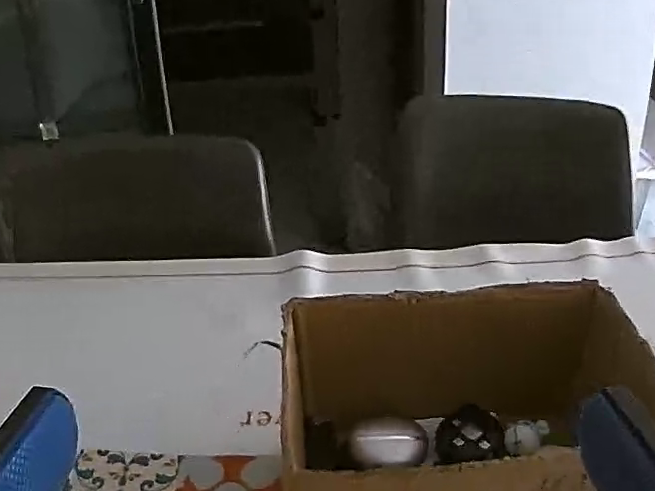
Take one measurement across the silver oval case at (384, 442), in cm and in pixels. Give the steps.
Real size ≈ 6.0 cm
Edge pixels: (347, 445), (427, 440)
Size in pixels = √((427 − 347)² + (445 − 440)²) = 80 px
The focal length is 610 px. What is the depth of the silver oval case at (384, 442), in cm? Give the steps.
Depth = focal length × real size ÷ size in pixels = 610 × 6.0 ÷ 80 = 45.8 cm
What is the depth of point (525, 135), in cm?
86.4
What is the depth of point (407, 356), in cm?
44.0
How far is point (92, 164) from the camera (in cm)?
76.4
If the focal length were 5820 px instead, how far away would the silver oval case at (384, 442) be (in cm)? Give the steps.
Depth = focal length × real size ÷ size in pixels = 5820 × 6.0 ÷ 80 = 436.5 cm
